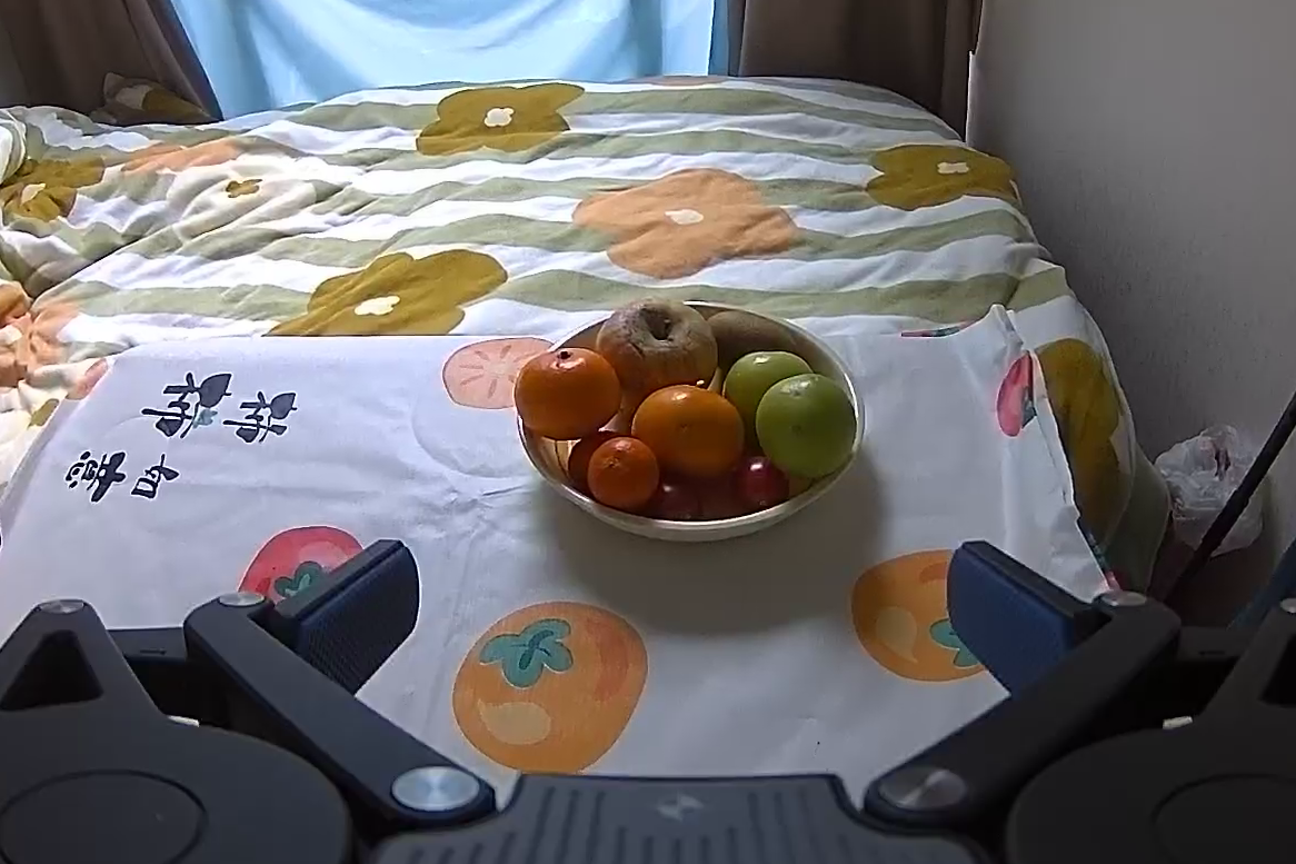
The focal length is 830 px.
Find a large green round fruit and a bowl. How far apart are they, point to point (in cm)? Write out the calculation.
Large green round fruit: at (804, 414), depth ≈ 41.9 cm
Bowl: at (550, 454), depth ≈ 45.6 cm
Offset across the image ≈ 13.7 cm
Depth offset = 45.6 - 41.9 = 3.7 cm
Distance = sqrt(offset across the image^2 + depth offset^2) = sqrt(13.7^2 + 3.7^2) = 14.2 cm
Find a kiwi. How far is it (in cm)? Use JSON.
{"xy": [741, 334], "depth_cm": 51.6}
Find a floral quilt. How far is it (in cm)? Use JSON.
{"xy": [50, 242], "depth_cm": 102.4}
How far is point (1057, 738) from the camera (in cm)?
6.3
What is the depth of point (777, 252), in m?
1.031
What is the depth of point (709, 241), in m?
1.042
